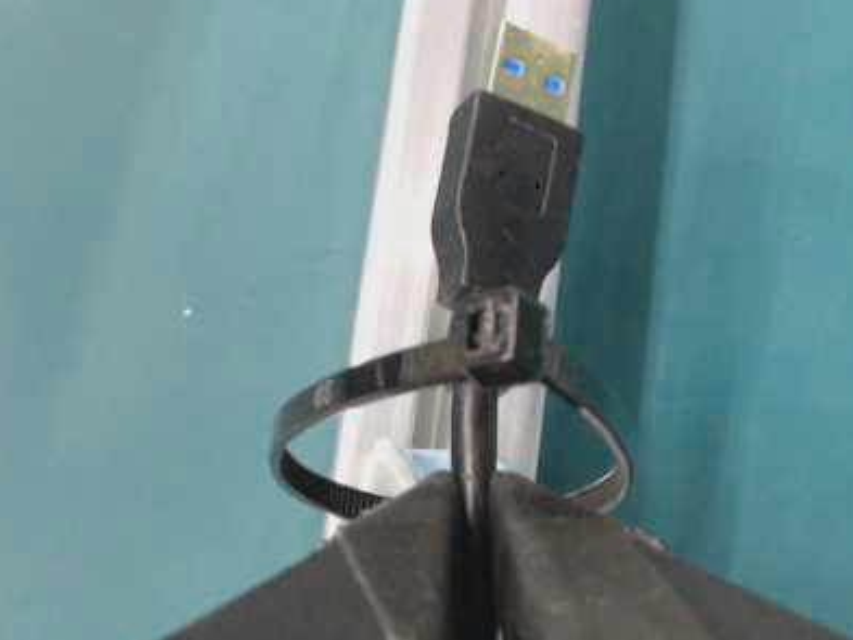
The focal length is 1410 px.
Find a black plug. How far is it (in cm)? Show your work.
Position in the image: (506, 176)
Edge pixels: (438, 194), (569, 214)
Size in the image = √((569 − 438)² + (214 − 194)²) = 133 px
True size ≈ 1.4 cm
Depth = focal length × true size ÷ size in the image = 1410 × 1.4 ÷ 133 = 14.8 cm
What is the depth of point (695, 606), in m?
0.108
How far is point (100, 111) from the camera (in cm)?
25.0
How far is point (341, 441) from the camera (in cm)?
20.2
